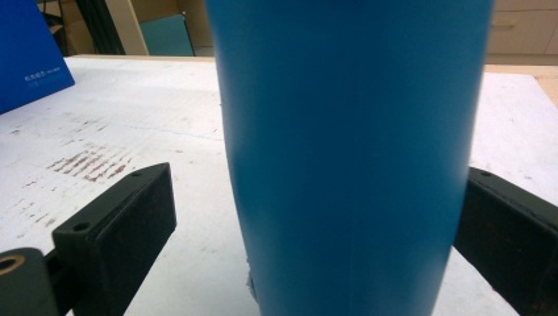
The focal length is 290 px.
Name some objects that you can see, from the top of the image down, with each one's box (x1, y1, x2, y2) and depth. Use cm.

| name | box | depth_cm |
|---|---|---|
| blue cup | [207, 0, 492, 316] | 3.6 |
| blue box | [0, 0, 75, 115] | 37.0 |

